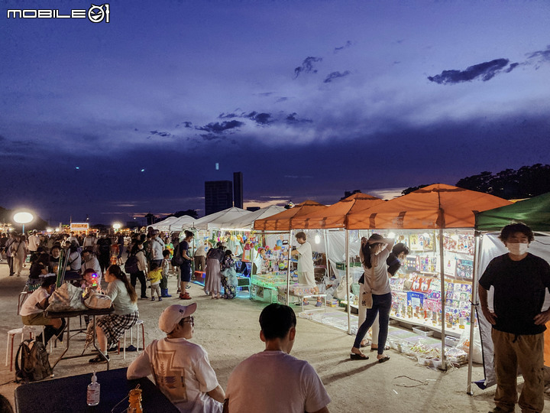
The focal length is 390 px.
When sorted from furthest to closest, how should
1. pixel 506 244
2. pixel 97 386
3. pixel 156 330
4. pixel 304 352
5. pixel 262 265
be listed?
pixel 262 265
pixel 156 330
pixel 304 352
pixel 506 244
pixel 97 386

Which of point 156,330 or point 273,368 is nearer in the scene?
point 273,368

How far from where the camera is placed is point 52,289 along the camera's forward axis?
7480 millimetres

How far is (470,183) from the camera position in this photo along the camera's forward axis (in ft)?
132

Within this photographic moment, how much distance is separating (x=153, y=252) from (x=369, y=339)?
7.80 metres

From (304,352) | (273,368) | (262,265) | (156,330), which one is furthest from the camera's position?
(262,265)

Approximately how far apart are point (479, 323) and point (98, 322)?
18.4ft

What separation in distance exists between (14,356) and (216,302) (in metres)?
5.63

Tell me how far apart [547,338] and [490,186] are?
3843 centimetres

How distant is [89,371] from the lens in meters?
5.77

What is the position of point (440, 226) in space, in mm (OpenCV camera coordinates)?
(2378, 291, 5559)

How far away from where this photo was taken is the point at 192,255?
63.5 ft

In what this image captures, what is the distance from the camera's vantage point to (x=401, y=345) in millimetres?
6578

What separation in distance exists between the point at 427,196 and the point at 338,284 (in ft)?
19.2

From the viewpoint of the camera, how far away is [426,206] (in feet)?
19.6

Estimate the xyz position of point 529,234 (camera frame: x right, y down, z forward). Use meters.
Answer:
(2.58, 0.28, 3.92)

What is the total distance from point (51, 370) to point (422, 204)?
19.9 feet

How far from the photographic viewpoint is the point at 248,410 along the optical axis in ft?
6.50

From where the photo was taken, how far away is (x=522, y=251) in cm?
395

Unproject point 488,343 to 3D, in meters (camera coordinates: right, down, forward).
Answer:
(2.71, 1.73, 4.91)

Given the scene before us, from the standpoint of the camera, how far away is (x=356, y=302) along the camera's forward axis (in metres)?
9.63

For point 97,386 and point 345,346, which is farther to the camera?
point 345,346

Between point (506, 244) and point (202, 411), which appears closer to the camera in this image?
point (202, 411)
